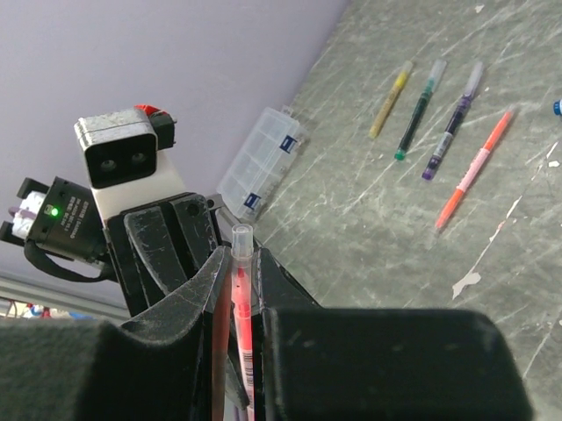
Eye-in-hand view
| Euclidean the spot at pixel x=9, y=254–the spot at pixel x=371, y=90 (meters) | 0.686 |
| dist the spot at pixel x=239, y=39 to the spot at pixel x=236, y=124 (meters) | 0.160 |
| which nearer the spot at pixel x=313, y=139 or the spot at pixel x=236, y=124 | spot at pixel x=313, y=139 |
